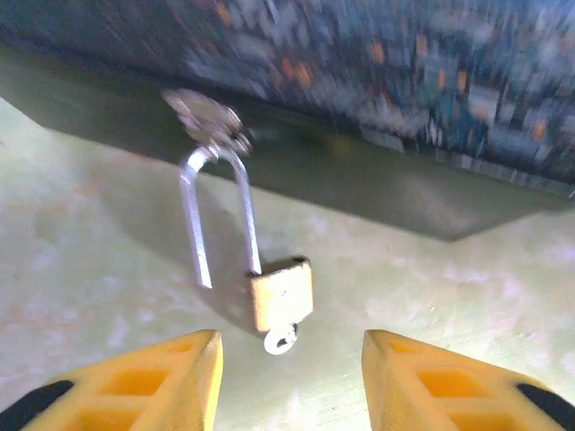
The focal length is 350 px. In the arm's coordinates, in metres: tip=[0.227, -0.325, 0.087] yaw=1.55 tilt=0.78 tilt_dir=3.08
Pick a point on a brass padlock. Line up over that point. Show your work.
Brass padlock: at (280, 294)
Where the gripper would land: (286, 321)
Error right in the image: about -0.002 m
Error up in the image: about 0.011 m
Image right, in the arm's axes = (cos(yaw), sin(yaw)) = (cos(1.55), sin(1.55)) = (0.021, 1.000)
Image up, in the arm's axes = (-sin(yaw), cos(yaw)) = (-1.000, 0.021)
Move = error right * image right + error up * image up = -0.002 * (0.021, 1.000) + 0.011 * (-1.000, 0.021) = (-0.011, -0.002) m
Target = tip + move = (0.227, -0.325) + (-0.011, -0.002) = (0.216, -0.327) m
Distance to move = sqrt((-0.011)^2 + (-0.002)^2) = 0.011 m
Already lined up (within 0.02 m)? 0.011 < 0.02, so yes
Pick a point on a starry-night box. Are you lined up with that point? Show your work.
Starry-night box: at (378, 63)
Where the gripper would land: (286, 321)
Error right in the image: about 0.024 m
Error up in the image: about 0.074 m
Image right, in the arm's axes = (cos(yaw), sin(yaw)) = (cos(1.55), sin(1.55)) = (0.021, 1.000)
Image up, in the arm's axes = (-sin(yaw), cos(yaw)) = (-1.000, 0.021)
Move = error right * image right + error up * image up = 0.024 * (0.021, 1.000) + 0.074 * (-1.000, 0.021) = (-0.073, 0.026) m
Target = tip + move = (0.227, -0.325) + (-0.073, 0.026) = (0.154, -0.299) m
Distance to move = sqrt((-0.073)^2 + 0.026^2) = 0.077 m
Lined up (within 0.02 m)? 0.077 >= 0.02, so no
